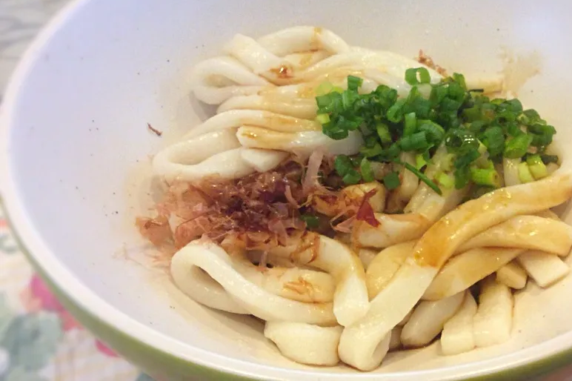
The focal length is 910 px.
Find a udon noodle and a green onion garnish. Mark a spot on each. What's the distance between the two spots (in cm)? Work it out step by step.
Udon noodle: pixel (359, 207), depth ≈ 24.9 cm
Green onion garnish: pixel (433, 130), depth ≈ 25.7 cm
Difference across the image ≈ 3.0 cm
Depth difference = 25.7 − 24.9 = 0.8 cm
Distance = √(difference across the image² + depth difference²) = √(3.0² + 0.8²) = 3.1 cm
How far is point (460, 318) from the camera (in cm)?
24.3
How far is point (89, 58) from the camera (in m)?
0.267
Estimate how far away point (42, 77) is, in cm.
25.0
